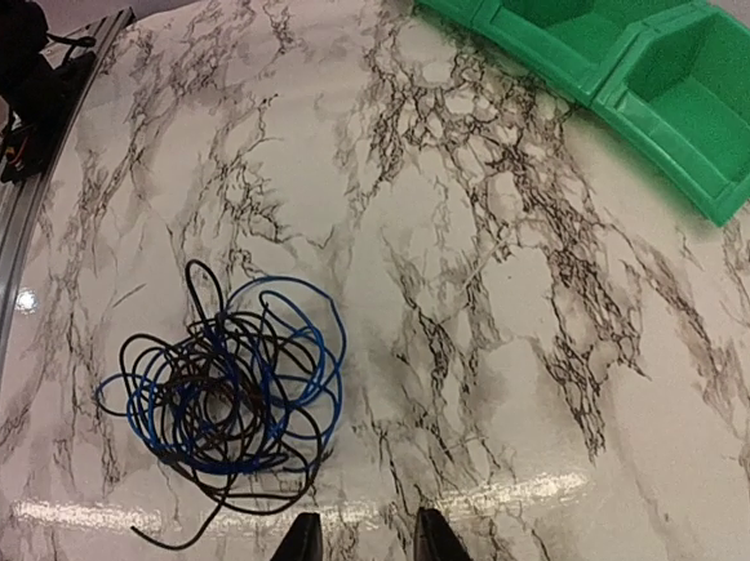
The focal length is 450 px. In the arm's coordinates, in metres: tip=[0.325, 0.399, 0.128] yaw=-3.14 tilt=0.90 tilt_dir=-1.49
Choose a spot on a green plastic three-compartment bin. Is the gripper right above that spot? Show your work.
Green plastic three-compartment bin: at (692, 89)
Spot straight below the gripper: (391, 516)
Gap right in the picture ≈ 0.286 m
Gap up in the picture ≈ 0.304 m
Picture right, in the arm's axes = (cos(yaw), sin(yaw)) = (cos(-3.14), sin(-3.14)) = (-1.000, -0.002)
Picture up, in the arm's axes = (-sin(yaw), cos(yaw)) = (0.002, -1.000)
Move = gap right · picture right + gap up · picture up = 0.286 · (-1.000, -0.002) + 0.304 · (0.002, -1.000) = (-0.285, -0.305) m
New position = tip + move = (0.325, 0.399) + (-0.285, -0.305) = (0.040, 0.094) m
Distance to move = √((-0.285)² + (-0.305)²) = 0.417 m
Lined up (within 0.02 m)? 0.417 ≥ 0.02, so no
